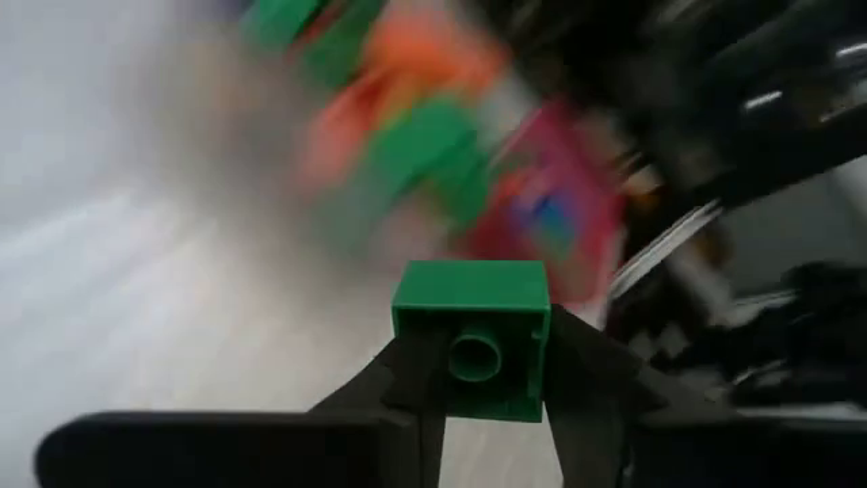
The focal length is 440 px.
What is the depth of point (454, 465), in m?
0.264
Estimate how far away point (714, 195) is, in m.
0.536
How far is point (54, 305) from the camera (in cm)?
16.1
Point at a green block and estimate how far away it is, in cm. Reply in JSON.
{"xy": [482, 298], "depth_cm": 8.7}
